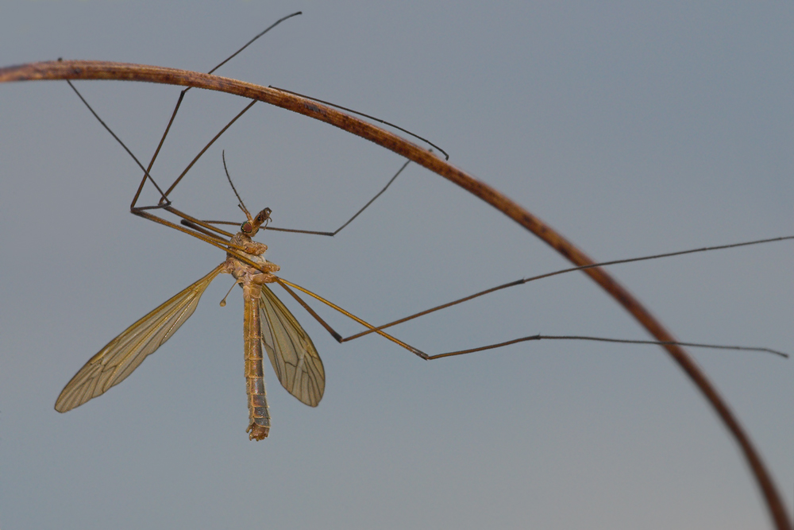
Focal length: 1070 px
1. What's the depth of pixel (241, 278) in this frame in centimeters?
9 cm
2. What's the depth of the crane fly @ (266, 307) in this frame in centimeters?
9 cm
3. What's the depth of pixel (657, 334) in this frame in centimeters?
7 cm
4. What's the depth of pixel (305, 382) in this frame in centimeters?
9 cm
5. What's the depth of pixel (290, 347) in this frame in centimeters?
9 cm
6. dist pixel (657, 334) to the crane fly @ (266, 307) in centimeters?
4 cm
